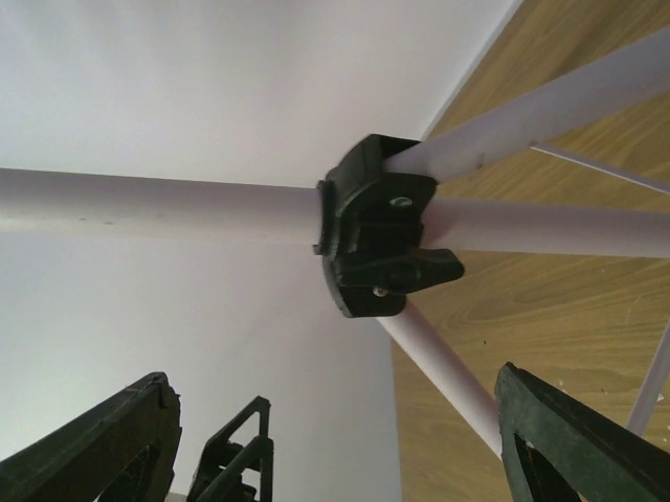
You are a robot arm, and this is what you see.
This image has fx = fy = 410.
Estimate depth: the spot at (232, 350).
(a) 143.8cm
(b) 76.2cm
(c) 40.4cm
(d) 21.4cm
(b) 76.2cm
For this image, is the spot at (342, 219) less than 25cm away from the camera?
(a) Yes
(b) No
(a) Yes
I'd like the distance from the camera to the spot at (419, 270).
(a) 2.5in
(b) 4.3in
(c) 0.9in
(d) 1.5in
(b) 4.3in
